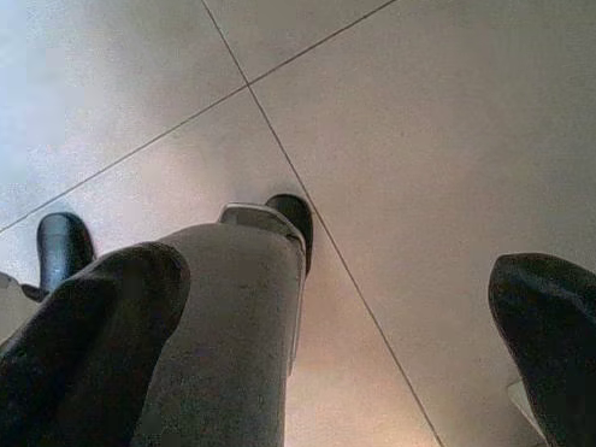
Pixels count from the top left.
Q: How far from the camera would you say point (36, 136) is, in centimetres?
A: Approximately 60.5 centimetres.
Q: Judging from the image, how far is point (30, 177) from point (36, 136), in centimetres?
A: Somewhere around 5.1 centimetres.
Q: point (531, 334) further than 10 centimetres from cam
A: Nope.
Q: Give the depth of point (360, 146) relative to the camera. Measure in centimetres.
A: 59.2 centimetres or so.
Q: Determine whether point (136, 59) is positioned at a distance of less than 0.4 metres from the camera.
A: Nope.
